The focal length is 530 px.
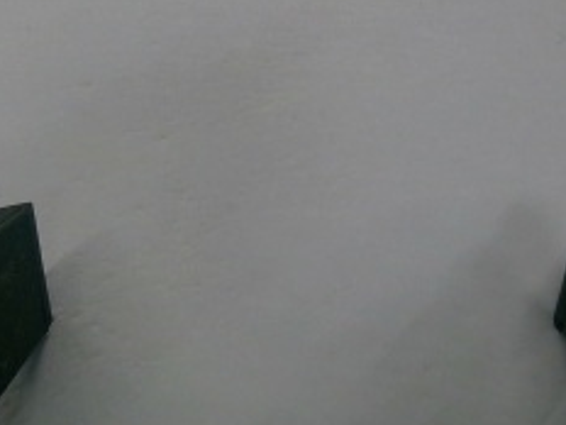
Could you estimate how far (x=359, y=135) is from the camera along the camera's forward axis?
11.6cm

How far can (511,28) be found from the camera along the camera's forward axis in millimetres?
131

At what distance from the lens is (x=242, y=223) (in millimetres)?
105

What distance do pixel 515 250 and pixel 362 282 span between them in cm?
3.2

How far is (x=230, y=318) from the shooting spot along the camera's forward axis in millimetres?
96

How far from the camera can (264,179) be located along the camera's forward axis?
0.110 meters

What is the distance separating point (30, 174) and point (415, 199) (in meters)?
0.079

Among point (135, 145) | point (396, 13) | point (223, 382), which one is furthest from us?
point (396, 13)

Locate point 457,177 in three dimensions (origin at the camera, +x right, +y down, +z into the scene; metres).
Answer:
(0.036, -0.007, 0.112)

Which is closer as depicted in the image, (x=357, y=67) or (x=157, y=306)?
(x=157, y=306)

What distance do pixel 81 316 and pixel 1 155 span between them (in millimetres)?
40

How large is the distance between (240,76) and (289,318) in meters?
0.057

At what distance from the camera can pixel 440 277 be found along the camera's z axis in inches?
4.01

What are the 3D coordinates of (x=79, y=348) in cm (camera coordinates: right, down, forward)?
(-3.6, 2.4, 9.2)

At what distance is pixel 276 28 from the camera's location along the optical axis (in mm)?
128

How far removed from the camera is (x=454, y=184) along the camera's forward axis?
4.39 inches

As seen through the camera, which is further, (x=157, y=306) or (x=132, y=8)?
(x=132, y=8)

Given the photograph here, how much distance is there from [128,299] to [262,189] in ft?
0.112

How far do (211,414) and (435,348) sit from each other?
0.042 metres

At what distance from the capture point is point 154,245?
0.102 metres

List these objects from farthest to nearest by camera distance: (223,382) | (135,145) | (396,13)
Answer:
(396,13)
(135,145)
(223,382)

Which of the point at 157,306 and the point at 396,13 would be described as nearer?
the point at 157,306

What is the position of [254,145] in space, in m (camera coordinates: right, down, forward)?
(-0.006, -0.014, 0.113)
